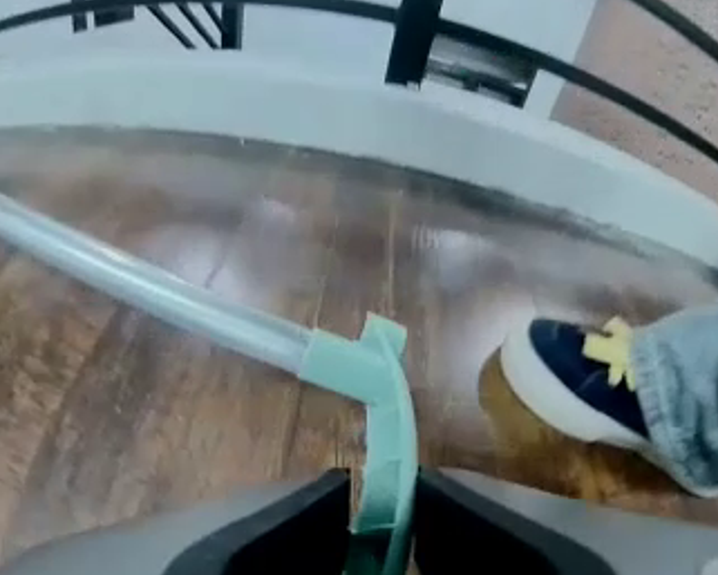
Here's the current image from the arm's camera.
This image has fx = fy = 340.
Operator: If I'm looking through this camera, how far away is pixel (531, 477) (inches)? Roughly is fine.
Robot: 8
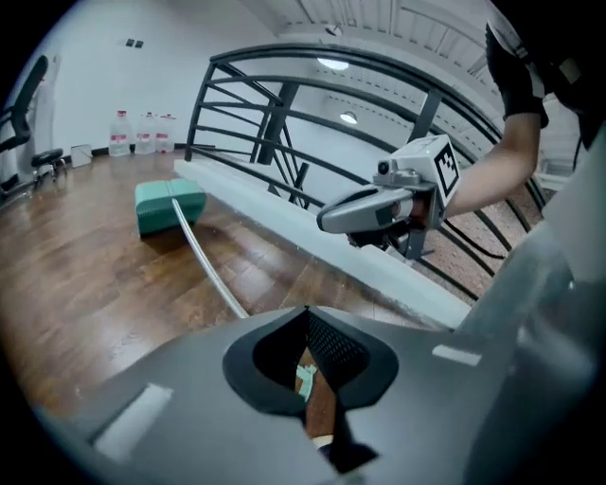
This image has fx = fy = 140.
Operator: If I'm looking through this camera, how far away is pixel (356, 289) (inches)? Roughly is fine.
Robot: 23
